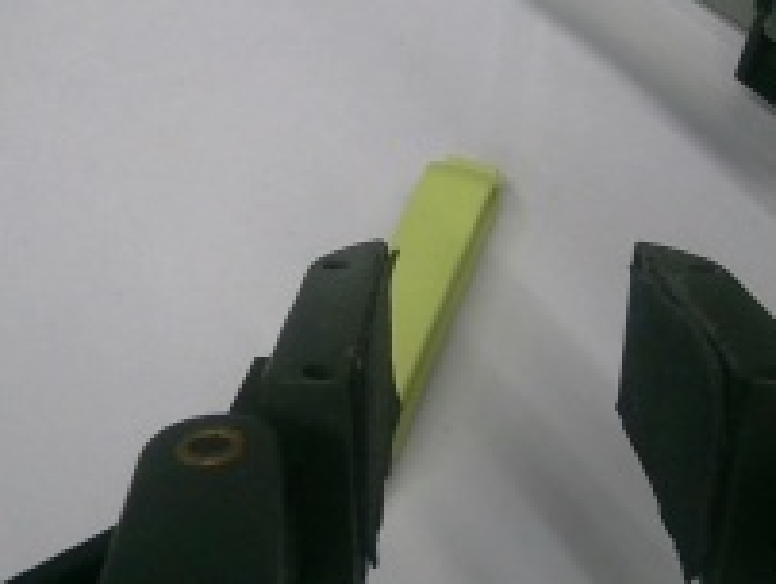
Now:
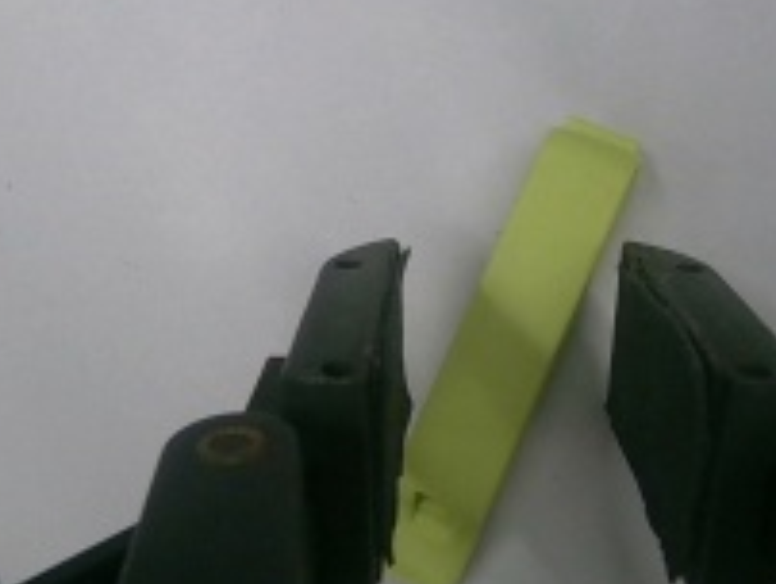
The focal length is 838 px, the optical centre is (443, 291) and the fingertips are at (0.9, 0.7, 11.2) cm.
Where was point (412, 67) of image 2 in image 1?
[332, 133]
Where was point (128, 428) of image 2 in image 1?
[113, 430]
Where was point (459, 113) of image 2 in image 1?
[368, 164]
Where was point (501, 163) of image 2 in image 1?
[401, 199]
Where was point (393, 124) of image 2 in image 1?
[318, 175]
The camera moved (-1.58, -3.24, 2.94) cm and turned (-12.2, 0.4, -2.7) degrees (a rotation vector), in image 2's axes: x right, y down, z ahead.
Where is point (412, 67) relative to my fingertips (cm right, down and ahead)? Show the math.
In image 1: (332, 133)
Lens distortion: small
Corrected for the turn = (332, 133) rotated by (12.2, -0.4, 2.7) degrees = (331, -69)
Parallax in y = -69 - 67 = -136 px
Pixels from centre = -69 - 291 = -360 px
Depth = (focal length * move down - pixels from centre * move ahead) / parallax = (838 * (-3.24) - (-360) * 2.94) / (-136) = (-2715.12 - (-1058.4)) / (-136) = -1656.72 / (-136) = 12.2 cm
Right of the camera = (x - centre x) * depth / focal length = (412 - 443) * 12.2 / 838 = -0.5 cm
Down from the camera = (y - centre y) * depth / focal length = (67 - 291) * 12.2 / 838 = -3.3 cm
From the fingertips = (right, down, depth) - fingertips = (-0.5, -3.3, 12.2) - (0.9, 0.7, 11.2) = (-1.4, -4.0, 1.0) cm
Between the fingers? no
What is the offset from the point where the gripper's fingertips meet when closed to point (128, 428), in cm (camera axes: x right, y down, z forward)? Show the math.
In image 1: (113, 430)
Lens distortion: small
Corrected for the turn = (113, 430) rotated by (12.2, -0.4, 2.7) degrees = (108, 235)
Parallax in y = 235 - 428 = -193 px
Pixels from centre = 235 - 291 = -56 px
Depth = (focal length * move down - pixels from centre * move ahead) / parallax = (838 * (-3.24) - (-56) * 2.94) / (-193) = (-2715.12 - (-164.64)) / (-193) = -2550.48 / (-193) = 13.2 cm
Right of the camera = (x - centre x) * depth / focal length = (128 - 443) * 13.2 / 838 = -5.0 cm
Down from the camera = (y - centre y) * depth / focal length = (428 - 291) * 13.2 / 838 = 2.2 cm
From the fingertips = (right, down, depth) - fingertips = (-5.0, 2.2, 13.2) - (0.9, 0.7, 11.2) = (-5.9, 1.5, 2.0) cm
Between the fingers? no
